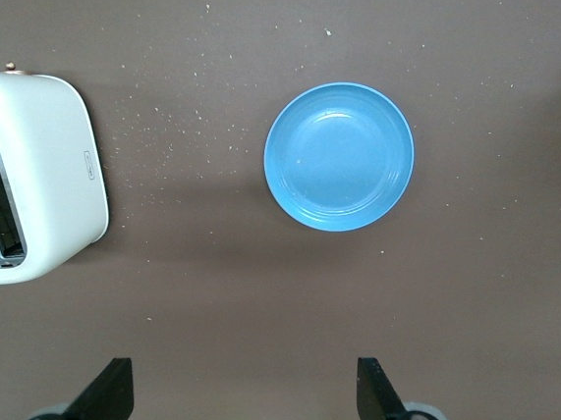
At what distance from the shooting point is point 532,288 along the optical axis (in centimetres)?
59.0

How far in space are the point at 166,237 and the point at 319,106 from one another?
11.40 inches

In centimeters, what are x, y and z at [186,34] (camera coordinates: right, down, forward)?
(-12.1, -22.4, 48.9)

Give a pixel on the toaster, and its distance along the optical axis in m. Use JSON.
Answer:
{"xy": [56, 179], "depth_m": 0.414}

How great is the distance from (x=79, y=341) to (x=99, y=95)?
1.300 feet

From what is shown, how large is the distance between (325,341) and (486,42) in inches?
19.02

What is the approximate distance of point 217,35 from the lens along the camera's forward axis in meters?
0.489

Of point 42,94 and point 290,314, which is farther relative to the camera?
point 290,314

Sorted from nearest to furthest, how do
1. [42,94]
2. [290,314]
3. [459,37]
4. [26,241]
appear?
1. [26,241]
2. [42,94]
3. [459,37]
4. [290,314]

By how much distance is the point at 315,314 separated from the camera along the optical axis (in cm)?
59.9

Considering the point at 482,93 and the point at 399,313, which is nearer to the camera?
the point at 482,93

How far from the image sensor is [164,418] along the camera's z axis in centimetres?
65.6

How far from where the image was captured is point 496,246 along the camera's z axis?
0.570 meters

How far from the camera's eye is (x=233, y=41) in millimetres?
491

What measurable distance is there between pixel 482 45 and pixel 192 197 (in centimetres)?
43.4

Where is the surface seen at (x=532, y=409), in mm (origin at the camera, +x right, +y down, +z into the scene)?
(433, 345, 651)

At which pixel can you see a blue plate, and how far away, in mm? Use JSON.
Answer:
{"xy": [339, 156], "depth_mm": 524}

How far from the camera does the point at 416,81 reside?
507mm

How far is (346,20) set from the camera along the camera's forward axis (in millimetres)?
486
